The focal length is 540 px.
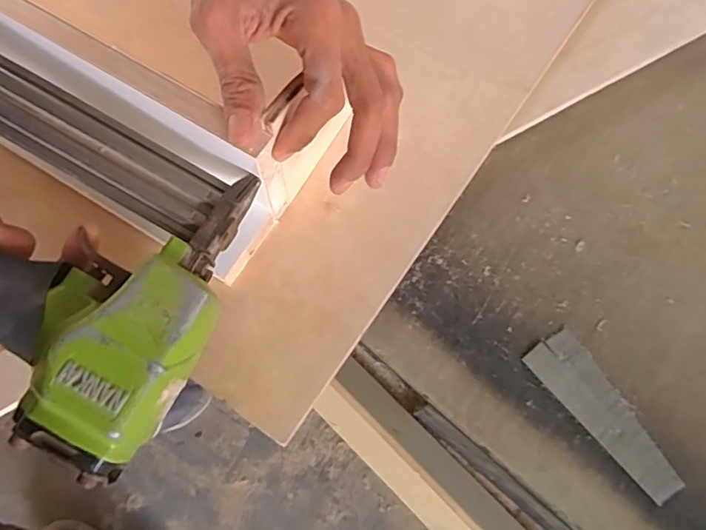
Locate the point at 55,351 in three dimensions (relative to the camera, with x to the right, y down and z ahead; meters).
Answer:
(-0.137, 0.040, 0.252)

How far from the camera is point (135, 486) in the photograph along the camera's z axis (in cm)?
107.4

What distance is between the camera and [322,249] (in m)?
0.37

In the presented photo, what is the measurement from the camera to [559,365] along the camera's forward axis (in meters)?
0.37

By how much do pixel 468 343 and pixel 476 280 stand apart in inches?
1.82

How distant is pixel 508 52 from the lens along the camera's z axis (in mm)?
425

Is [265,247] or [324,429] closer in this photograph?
[265,247]

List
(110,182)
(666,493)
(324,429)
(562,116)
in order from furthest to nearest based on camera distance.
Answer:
(324,429)
(562,116)
(666,493)
(110,182)

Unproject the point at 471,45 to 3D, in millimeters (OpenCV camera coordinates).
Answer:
(92, -172, 426)

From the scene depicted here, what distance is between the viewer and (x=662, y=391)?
36.9 cm

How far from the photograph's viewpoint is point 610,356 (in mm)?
374

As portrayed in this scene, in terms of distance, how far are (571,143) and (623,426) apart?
0.720ft

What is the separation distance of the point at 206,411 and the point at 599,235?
0.93m

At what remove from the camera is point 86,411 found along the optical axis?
247 millimetres

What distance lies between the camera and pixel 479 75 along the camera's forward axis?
1.372 feet

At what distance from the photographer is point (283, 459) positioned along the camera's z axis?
109.5cm

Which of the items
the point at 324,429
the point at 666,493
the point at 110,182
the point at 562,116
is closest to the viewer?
the point at 110,182

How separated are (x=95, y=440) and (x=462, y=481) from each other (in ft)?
2.98

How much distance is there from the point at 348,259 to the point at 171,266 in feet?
0.42

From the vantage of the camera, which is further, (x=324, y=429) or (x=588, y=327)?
(x=324, y=429)

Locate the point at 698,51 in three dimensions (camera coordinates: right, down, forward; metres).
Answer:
(0.294, -0.182, 0.463)

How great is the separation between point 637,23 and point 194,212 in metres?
0.41
